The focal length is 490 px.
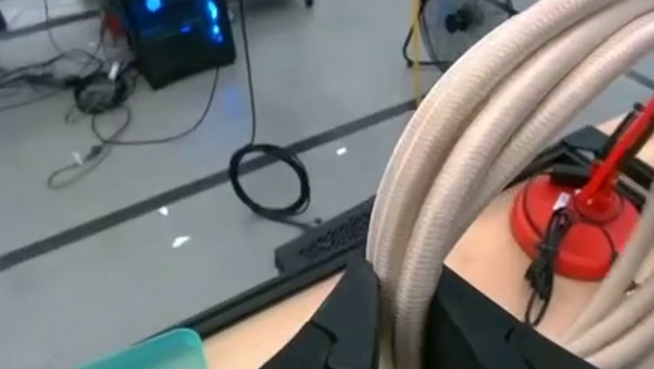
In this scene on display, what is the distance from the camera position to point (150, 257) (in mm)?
1837

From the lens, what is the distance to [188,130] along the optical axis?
2409 millimetres

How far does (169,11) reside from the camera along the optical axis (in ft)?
8.461

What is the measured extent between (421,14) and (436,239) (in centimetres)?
254.5

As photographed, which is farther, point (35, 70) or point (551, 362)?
point (35, 70)

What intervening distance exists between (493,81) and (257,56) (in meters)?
2.931

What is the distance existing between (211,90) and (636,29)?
2.701 meters

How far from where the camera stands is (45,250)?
1898 mm

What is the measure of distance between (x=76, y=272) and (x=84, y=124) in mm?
977

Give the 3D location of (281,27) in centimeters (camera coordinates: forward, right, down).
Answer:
(312.9, -28.8, -100.4)

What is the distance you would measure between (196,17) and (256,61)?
39.6 centimetres

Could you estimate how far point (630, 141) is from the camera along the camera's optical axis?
18.63 inches

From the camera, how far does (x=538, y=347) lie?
65 mm

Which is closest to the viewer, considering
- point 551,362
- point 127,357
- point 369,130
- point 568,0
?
point 551,362

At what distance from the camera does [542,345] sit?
6.5 cm

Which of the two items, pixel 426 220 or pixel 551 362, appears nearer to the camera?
pixel 551 362

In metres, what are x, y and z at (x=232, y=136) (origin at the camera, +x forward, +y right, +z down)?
(2.347, -0.451, -0.228)

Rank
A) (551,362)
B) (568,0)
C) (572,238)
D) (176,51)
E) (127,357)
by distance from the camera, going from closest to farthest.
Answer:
1. (551,362)
2. (568,0)
3. (127,357)
4. (572,238)
5. (176,51)

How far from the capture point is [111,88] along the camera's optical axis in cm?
270.1

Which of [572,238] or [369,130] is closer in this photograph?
[572,238]

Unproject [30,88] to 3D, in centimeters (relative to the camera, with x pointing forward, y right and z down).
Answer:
(277.3, -165.4, -53.4)

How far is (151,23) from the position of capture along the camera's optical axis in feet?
8.433

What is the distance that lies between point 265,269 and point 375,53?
161.1 cm
